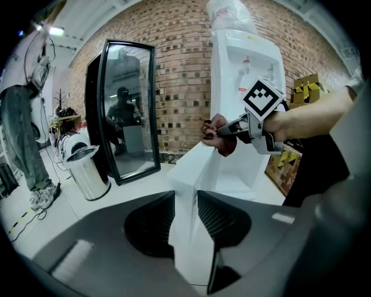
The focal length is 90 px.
**what depth is the point at (141, 75) at
[m]**
Roughly 0.469 m.

**Is the point at (215, 77) located more distant from the camera compared to the point at (144, 186)? Write 1 for yes and 0 for no.**
0

**Nearer to camera: the point at (223, 100), or the point at (147, 117)?**
The point at (223, 100).

**What is the depth value of the point at (239, 188), in m?**
Roughly 0.447 m.

**distance from camera to the point at (256, 179), in m?**
Roughly 0.387 m.

**Estimate the true distance between the point at (215, 77) and the point at (256, 179). [m]**
Roughly 0.557 m.

